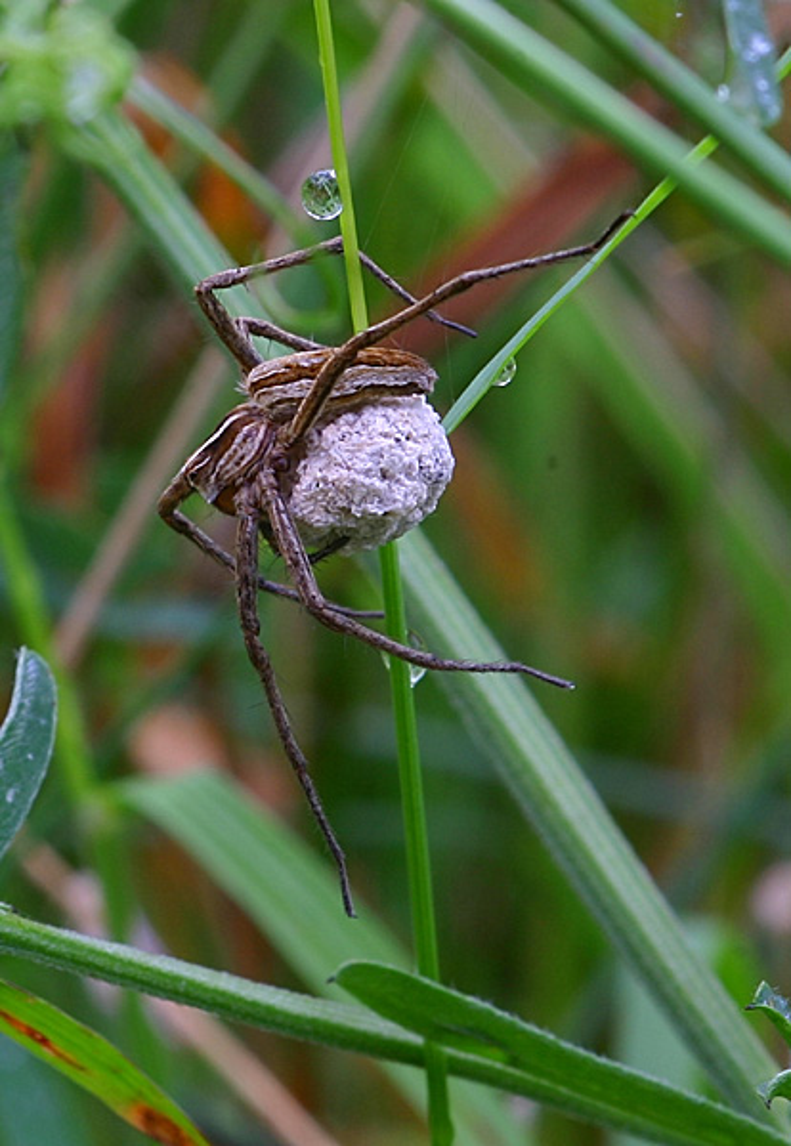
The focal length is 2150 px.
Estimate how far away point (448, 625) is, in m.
0.153
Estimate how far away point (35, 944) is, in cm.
13.1
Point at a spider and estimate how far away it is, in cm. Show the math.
Location: (325, 468)
Opposite edges: (348, 910), (360, 256)
Apparent span = sqrt((360 - 348)^2 + (910 - 256)^2) = 654 px
Real span: about 4.4 cm
Depth = focal length * real span / apparent span = 2150 * 4.4 / 654 = 14.5 cm
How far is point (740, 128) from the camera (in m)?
0.151
